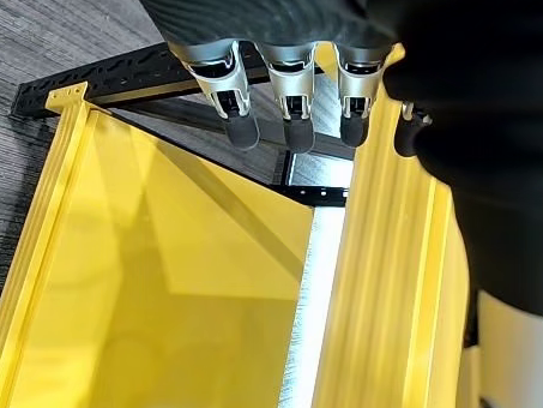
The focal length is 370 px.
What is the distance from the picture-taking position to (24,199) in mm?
522

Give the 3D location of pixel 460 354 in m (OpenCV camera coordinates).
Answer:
(0.104, 0.083, 0.192)

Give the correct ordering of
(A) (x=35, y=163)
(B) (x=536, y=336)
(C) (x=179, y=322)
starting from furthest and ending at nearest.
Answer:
(A) (x=35, y=163) → (C) (x=179, y=322) → (B) (x=536, y=336)

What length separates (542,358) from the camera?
2.16 inches

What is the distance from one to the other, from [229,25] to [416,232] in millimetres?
100

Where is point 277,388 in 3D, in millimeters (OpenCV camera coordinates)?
(11, 311, 620)

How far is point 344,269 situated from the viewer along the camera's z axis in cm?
15.8

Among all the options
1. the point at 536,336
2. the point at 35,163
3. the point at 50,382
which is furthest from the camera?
the point at 35,163

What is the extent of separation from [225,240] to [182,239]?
0.072 meters

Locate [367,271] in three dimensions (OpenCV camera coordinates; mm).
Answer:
(40, 28, 151)

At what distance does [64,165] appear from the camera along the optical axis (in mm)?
375

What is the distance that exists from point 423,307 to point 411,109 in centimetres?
7.4

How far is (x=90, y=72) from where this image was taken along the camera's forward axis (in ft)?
1.316

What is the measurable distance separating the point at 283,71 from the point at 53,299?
1.086 ft

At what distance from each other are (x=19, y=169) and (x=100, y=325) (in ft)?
0.828

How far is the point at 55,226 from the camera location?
14.45 inches

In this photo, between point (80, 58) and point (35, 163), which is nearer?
point (35, 163)

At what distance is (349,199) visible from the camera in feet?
0.554

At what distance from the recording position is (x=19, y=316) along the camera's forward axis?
0.343 m

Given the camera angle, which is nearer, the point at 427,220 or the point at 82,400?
the point at 427,220

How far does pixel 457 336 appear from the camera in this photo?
0.614 ft

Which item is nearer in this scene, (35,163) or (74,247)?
(74,247)

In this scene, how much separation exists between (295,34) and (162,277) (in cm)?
40.4
